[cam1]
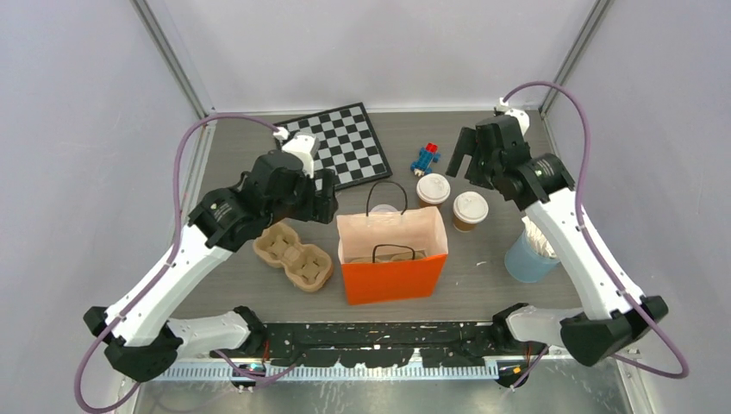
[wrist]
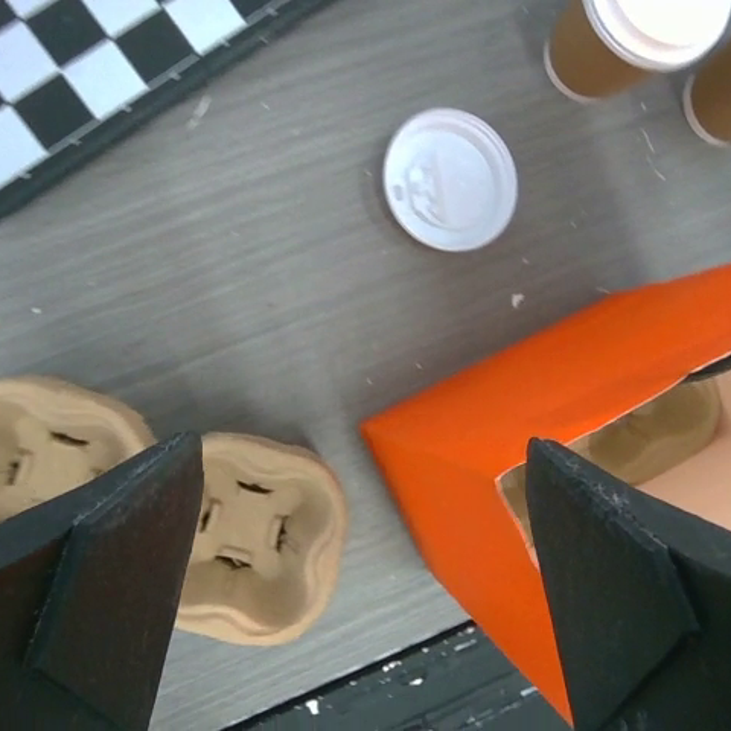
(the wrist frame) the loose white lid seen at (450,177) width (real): 9cm
